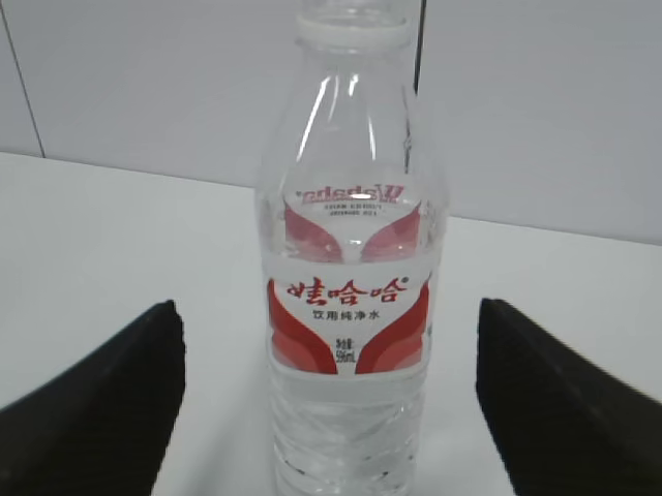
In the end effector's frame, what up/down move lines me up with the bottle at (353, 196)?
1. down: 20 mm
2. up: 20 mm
2
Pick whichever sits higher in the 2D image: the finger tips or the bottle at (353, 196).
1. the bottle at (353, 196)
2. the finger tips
1
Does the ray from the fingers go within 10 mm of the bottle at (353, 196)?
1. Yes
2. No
2
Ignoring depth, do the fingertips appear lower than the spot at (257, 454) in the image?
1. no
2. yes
1
